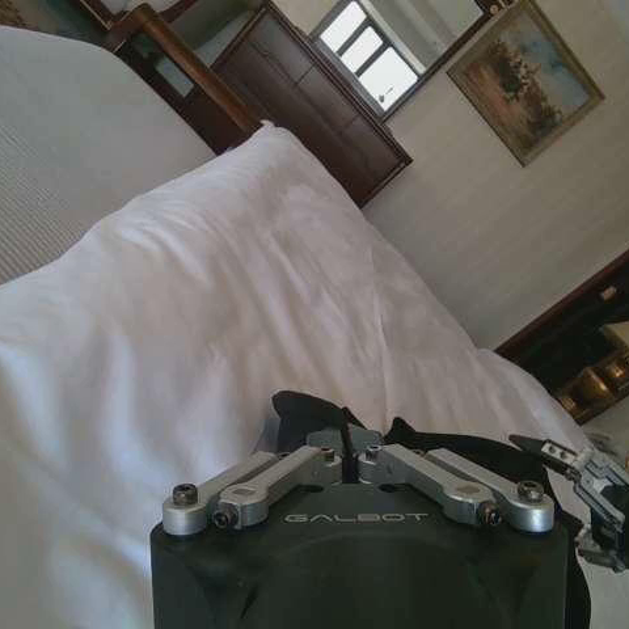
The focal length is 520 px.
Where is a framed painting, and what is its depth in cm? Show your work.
Location: (522, 77)
Edge pixels: (485, 31), (567, 130)
Size in the image = √((567 - 485)² + (130 - 31)²) = 129 px
Actual size ≈ 80.4 cm
Distance from the camera = focal length · actual size / size in the image = 520 · 80.4 / 129 = 324.1 cm
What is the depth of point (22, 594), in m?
0.184
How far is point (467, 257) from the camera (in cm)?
361.9
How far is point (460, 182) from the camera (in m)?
3.427
